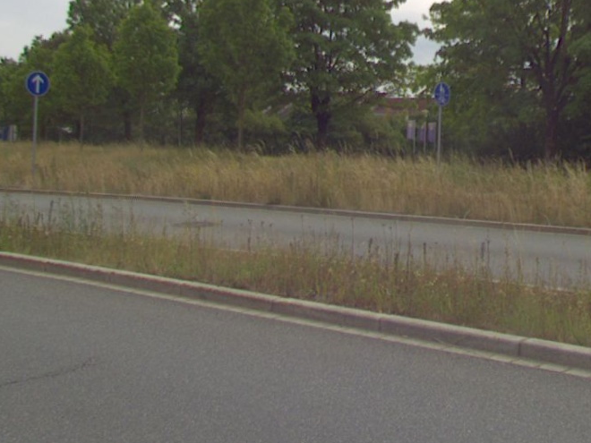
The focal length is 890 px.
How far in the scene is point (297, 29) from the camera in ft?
126

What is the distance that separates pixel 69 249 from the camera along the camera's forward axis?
1132cm

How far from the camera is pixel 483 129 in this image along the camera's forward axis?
30.6 meters

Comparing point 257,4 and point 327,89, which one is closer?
point 257,4

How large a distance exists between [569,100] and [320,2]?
1566cm

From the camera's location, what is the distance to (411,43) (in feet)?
132

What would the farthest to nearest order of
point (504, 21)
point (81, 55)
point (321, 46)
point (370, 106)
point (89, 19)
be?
point (89, 19) > point (81, 55) > point (370, 106) > point (321, 46) > point (504, 21)

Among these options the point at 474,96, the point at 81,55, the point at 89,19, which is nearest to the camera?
the point at 474,96

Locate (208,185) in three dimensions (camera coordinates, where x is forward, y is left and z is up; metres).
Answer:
(19.38, 1.82, 0.76)

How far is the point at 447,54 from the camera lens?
28051mm

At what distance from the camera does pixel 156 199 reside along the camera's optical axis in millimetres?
18725

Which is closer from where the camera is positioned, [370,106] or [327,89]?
[327,89]

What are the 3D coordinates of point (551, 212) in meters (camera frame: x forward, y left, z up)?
(13.61, -3.98, 0.12)

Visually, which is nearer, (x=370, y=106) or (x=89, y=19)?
(x=370, y=106)

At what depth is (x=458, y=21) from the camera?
27.9 meters

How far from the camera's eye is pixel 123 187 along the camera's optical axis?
19943 mm

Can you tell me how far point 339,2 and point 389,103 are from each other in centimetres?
496

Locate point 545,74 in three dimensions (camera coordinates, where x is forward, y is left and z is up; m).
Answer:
(26.76, -7.74, 4.37)

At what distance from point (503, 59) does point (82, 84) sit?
32.5 metres

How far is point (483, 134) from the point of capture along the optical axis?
3045cm

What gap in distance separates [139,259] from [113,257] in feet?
1.76

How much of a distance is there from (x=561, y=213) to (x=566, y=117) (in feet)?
54.9

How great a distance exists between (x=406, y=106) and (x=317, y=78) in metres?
4.54
